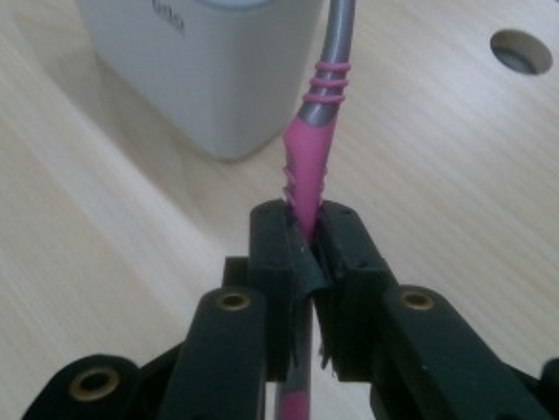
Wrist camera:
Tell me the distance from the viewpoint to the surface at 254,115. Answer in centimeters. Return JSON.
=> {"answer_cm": 22.3}
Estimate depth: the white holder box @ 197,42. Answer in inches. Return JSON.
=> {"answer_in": 6.9}
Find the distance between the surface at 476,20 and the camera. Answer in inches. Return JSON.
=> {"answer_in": 13.6}
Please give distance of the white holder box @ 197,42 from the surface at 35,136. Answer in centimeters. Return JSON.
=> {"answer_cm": 13.7}
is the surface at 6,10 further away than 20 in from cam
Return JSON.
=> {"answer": false}
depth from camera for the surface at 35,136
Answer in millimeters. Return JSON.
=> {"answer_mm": 246}
